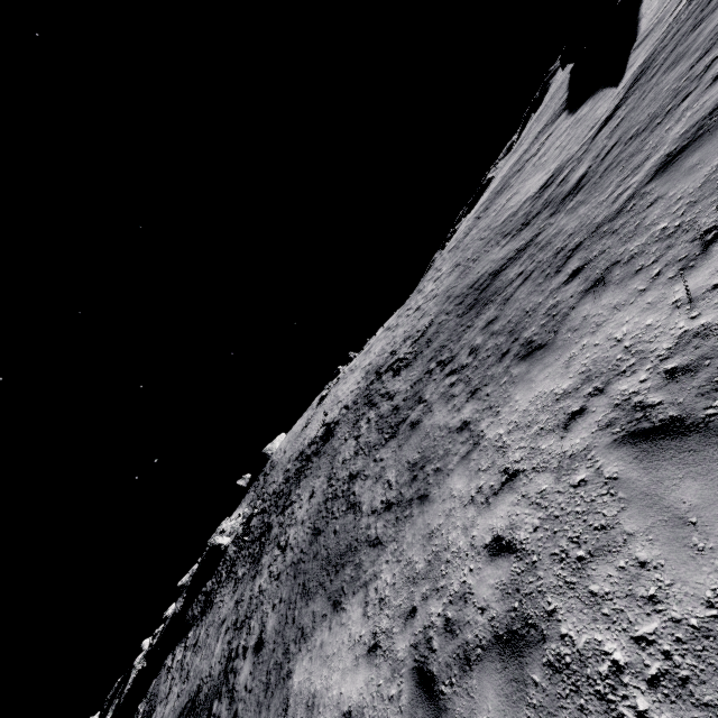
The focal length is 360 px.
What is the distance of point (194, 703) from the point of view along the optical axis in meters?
17.2

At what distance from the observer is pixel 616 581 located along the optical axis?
2994mm

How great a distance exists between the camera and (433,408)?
11.6 m

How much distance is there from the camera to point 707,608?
7.72 feet

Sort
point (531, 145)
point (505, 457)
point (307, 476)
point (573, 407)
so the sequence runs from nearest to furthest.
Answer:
point (573, 407) < point (505, 457) < point (307, 476) < point (531, 145)

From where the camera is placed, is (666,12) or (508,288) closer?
(508,288)

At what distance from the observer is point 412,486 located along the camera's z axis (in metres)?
9.72

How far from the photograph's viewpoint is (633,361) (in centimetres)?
438

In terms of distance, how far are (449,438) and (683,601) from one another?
663 cm

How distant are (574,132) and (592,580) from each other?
795 inches

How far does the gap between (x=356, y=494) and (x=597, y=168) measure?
1337 cm

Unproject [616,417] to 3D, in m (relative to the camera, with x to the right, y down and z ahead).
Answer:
(2.91, 0.67, 4.06)

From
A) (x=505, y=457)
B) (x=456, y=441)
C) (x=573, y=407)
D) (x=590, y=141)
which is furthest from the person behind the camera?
(x=590, y=141)

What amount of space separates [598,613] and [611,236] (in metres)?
6.66

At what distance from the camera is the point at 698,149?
19.0 ft

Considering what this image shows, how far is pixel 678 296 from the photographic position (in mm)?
4328

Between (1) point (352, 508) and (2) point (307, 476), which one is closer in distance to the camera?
(1) point (352, 508)

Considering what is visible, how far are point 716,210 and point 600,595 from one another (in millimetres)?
4922

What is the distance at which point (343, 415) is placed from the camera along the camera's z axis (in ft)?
91.1

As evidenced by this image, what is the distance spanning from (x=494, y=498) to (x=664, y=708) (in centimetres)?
324

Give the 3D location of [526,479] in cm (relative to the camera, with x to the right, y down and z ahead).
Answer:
(232, 167, 497)

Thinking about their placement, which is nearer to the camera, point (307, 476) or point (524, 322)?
point (524, 322)

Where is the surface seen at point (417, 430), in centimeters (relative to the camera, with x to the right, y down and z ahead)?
(194, 234, 1181)
